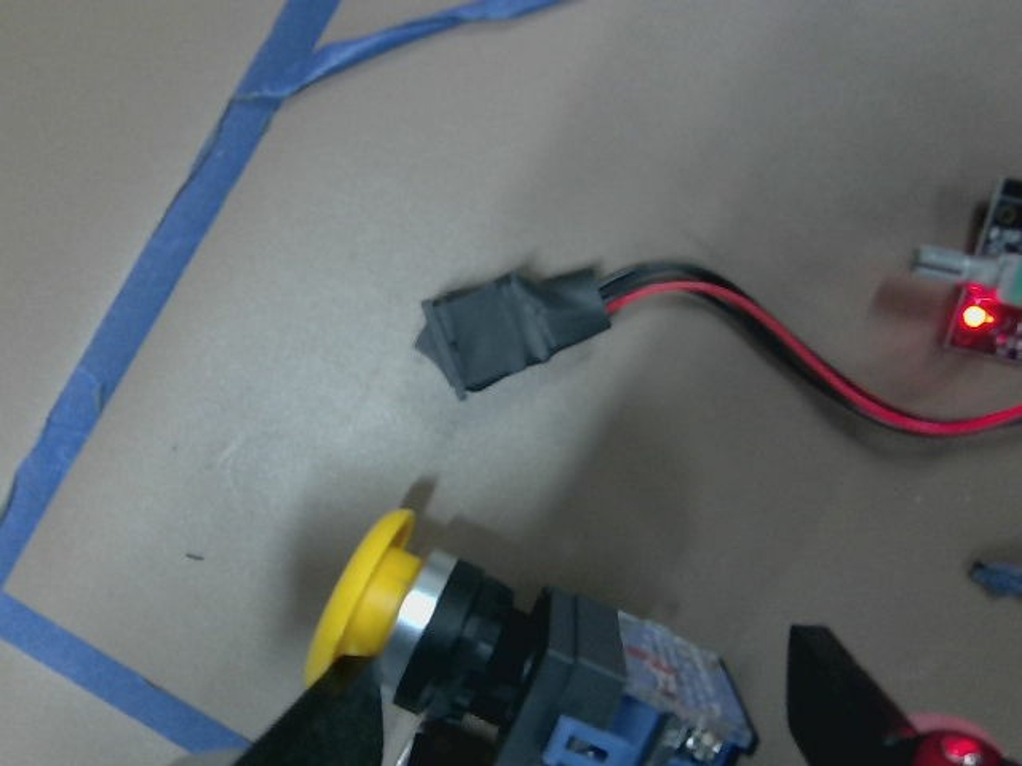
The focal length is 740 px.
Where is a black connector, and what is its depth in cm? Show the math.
Location: (505, 326)
Edge pixels: (427, 356), (596, 282)
Size in pixels = sqrt((596 - 427)^2 + (356 - 282)^2) = 184 px
Actual size: about 3.7 cm
Depth = focal length * actual size / size in pixels = 740 * 3.7 / 184 = 14.9 cm
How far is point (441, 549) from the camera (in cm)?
16.5
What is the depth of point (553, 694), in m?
0.127
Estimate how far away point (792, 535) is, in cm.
16.3
